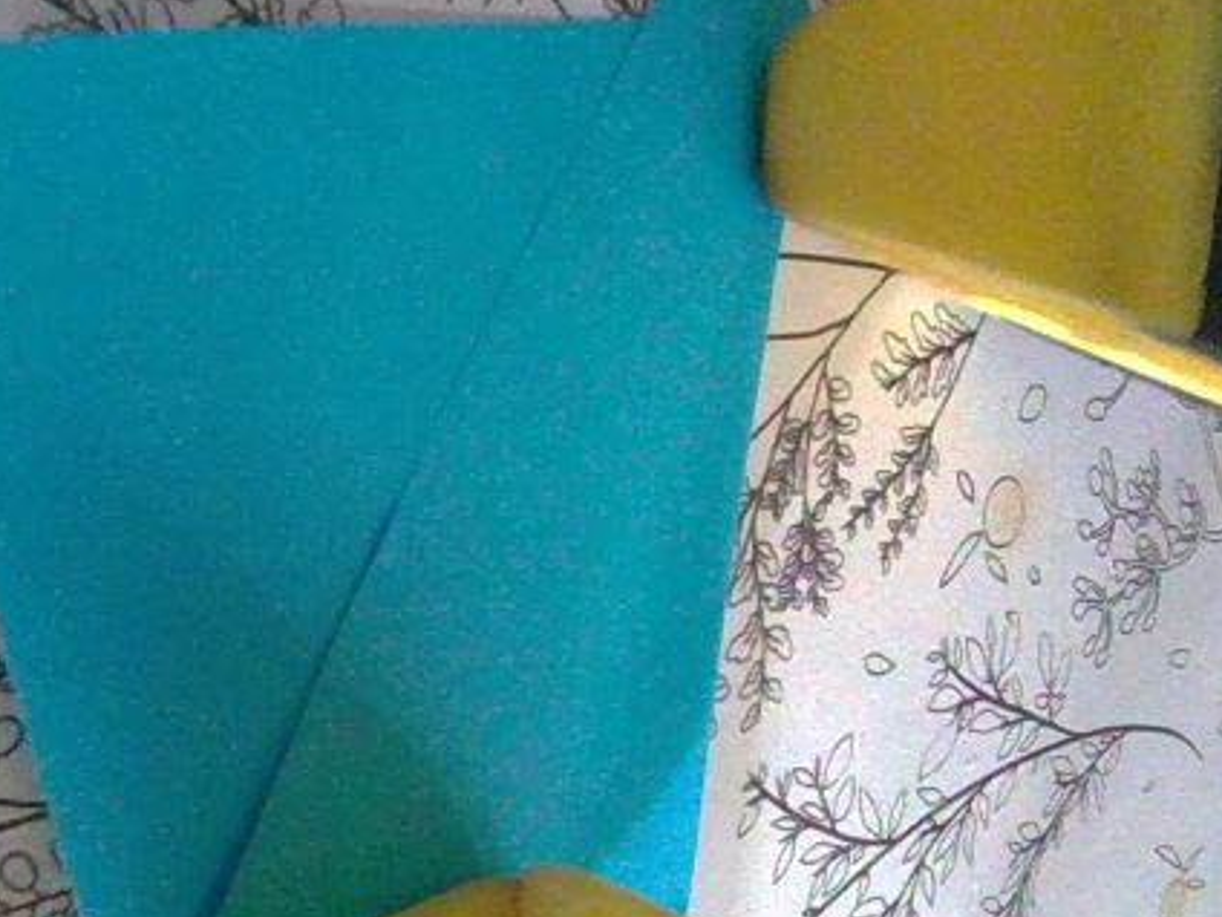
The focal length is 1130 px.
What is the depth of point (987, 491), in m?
0.132
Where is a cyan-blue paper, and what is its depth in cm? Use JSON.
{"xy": [341, 344], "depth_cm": 7.8}
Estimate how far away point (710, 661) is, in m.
0.105
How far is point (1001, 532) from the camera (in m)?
0.135
